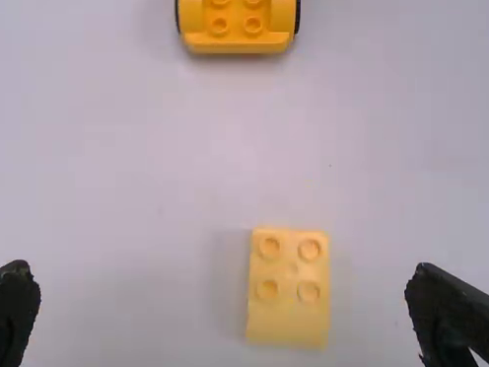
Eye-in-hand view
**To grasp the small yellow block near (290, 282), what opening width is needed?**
3cm.

